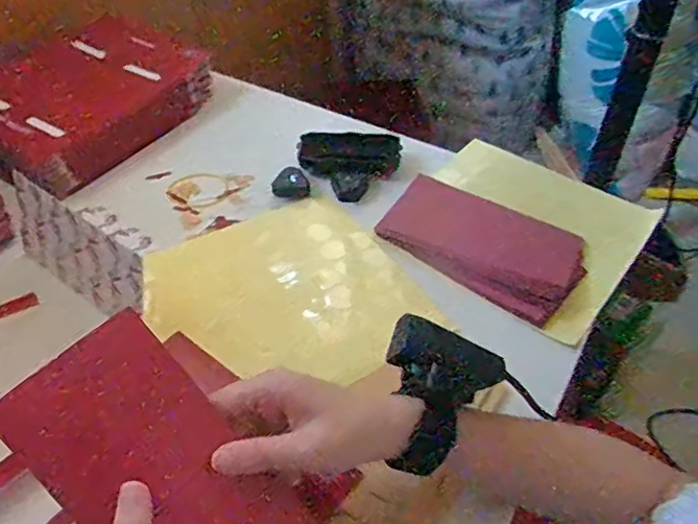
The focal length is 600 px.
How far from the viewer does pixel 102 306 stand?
1.720ft

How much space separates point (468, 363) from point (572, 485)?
0.10 meters

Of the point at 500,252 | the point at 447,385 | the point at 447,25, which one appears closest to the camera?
the point at 447,385

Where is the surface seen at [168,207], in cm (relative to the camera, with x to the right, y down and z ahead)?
(-18.9, -5.7, 63.2)

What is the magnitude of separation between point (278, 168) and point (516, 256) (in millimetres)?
267

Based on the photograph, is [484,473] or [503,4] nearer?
[484,473]

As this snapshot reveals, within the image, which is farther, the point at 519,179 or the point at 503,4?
the point at 503,4

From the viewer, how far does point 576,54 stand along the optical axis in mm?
1384

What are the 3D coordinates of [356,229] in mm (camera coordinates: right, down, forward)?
(7, -33, 608)

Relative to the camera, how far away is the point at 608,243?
2.153 feet

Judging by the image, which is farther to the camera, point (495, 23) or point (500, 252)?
point (495, 23)

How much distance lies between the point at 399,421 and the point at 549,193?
388 mm

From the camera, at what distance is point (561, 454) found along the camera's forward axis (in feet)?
1.30

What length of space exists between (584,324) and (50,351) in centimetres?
44.1

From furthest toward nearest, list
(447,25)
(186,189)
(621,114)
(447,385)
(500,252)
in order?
1. (447,25)
2. (621,114)
3. (186,189)
4. (500,252)
5. (447,385)

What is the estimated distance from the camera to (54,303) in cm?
52.8

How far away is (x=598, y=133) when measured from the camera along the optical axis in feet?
4.26

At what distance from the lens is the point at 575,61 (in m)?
1.40

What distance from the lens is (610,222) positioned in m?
0.65

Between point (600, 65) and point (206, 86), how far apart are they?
3.124ft

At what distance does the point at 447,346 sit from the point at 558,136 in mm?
1208

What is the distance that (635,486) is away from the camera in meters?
0.38

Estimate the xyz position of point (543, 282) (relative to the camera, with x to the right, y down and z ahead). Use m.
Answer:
(0.171, 0.018, 0.532)
